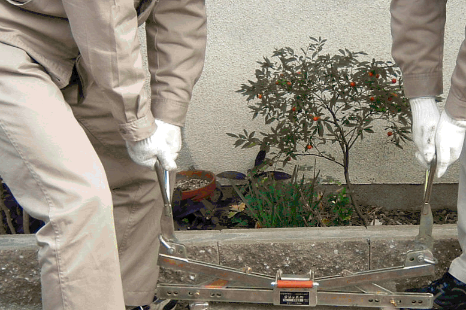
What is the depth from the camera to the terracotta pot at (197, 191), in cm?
357.2
